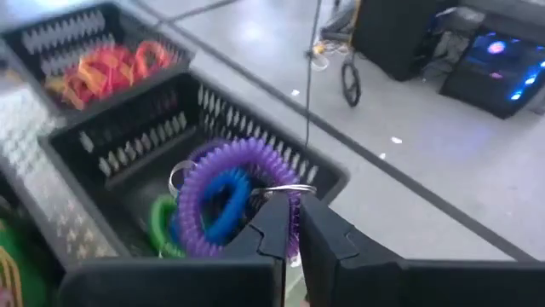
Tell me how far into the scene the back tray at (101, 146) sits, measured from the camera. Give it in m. The back tray at (101, 146) has a depth from the camera of 0.193 metres.
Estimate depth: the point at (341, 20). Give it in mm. The range from the camera to the point at (341, 20) is 2511 millimetres.
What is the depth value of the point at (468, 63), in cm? The point at (468, 63) sits 180.0 centimetres from the camera.
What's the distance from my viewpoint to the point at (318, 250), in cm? Seen from the camera, the point at (318, 250) lies at a depth of 7.3 centimetres.
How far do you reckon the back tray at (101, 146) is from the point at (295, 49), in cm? The vector from the back tray at (101, 146) to the point at (295, 49) has a length of 227.4 centimetres.
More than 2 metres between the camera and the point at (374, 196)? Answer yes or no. No.
